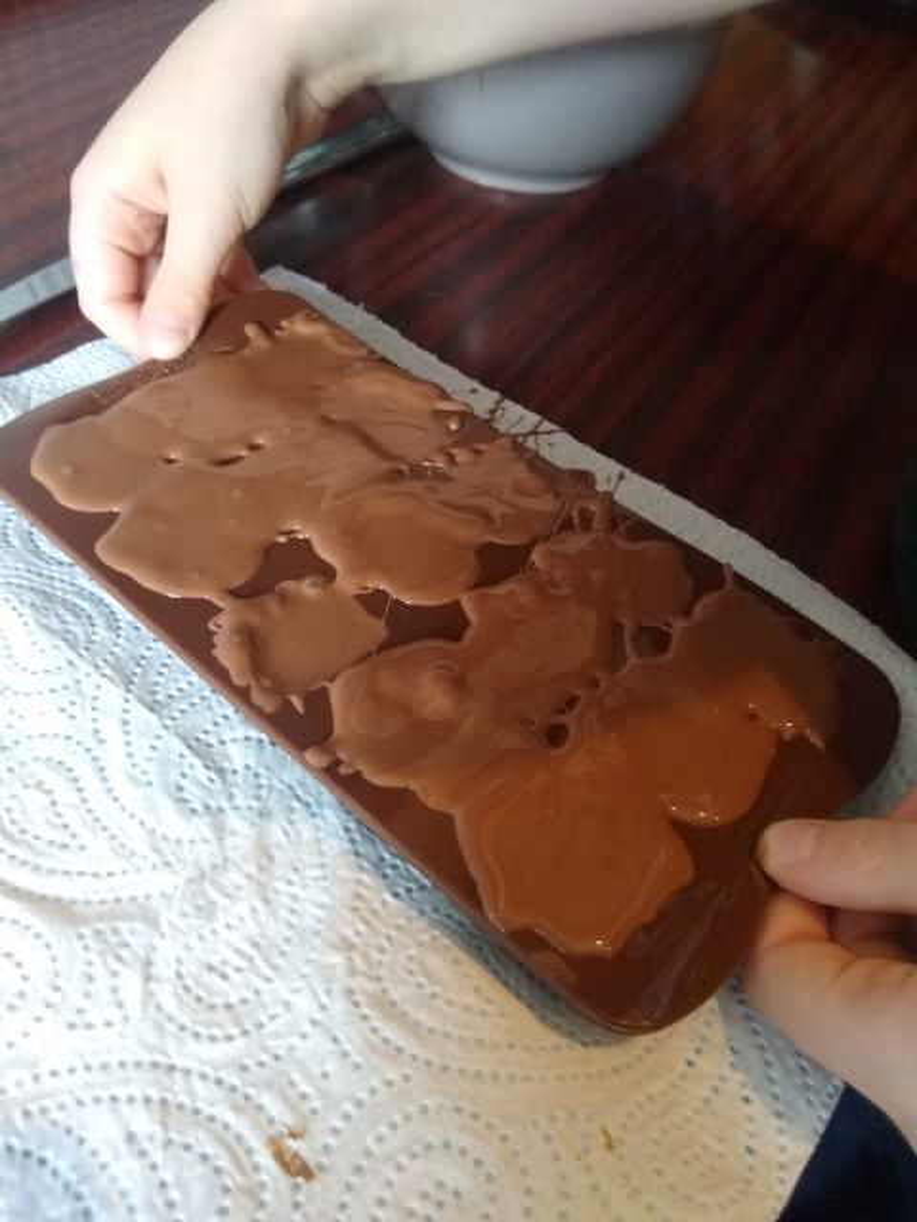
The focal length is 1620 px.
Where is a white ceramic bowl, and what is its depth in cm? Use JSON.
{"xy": [560, 107], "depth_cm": 62.8}
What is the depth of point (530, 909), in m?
0.404
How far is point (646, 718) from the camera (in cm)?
43.6
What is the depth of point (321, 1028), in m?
0.417
